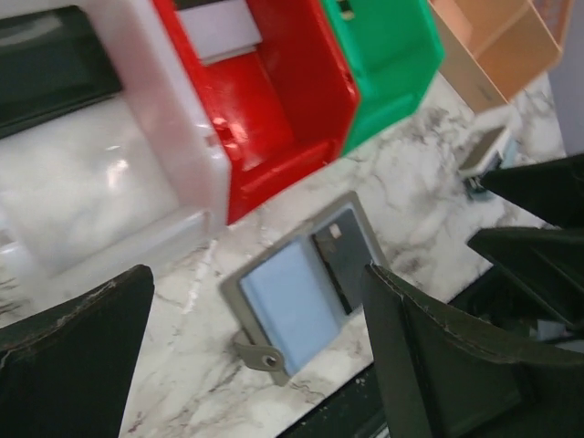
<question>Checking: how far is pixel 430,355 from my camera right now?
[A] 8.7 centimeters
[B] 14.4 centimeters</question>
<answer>A</answer>
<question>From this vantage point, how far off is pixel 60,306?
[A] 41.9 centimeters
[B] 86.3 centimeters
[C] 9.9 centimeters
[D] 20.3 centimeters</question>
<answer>C</answer>
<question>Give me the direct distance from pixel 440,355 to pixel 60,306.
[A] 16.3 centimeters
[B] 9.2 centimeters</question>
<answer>B</answer>
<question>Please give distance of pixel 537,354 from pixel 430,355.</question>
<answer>2.4 centimeters</answer>
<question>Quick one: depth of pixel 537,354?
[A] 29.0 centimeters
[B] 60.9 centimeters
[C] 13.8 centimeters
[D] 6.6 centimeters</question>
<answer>D</answer>
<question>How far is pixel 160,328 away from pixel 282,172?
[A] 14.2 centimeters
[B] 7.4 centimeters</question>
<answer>A</answer>
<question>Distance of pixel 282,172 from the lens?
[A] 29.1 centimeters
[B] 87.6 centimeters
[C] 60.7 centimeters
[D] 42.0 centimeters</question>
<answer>A</answer>
